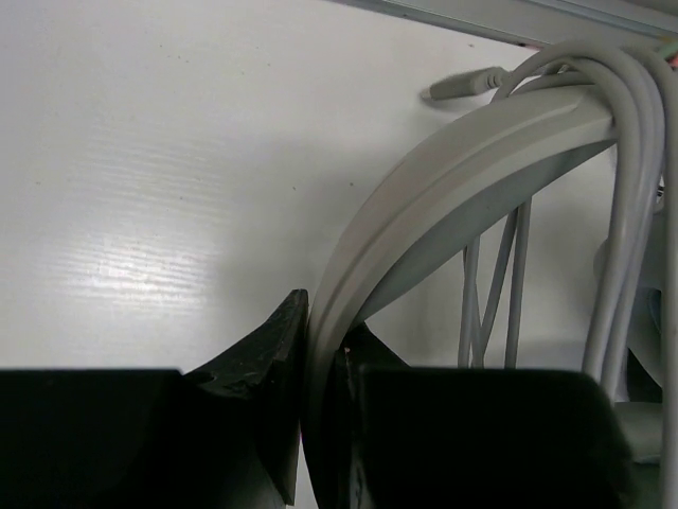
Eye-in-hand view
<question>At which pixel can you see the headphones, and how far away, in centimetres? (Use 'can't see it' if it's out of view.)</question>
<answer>(456, 175), 8.8 centimeters</answer>
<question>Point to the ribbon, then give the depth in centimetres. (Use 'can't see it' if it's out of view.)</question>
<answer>can't see it</answer>
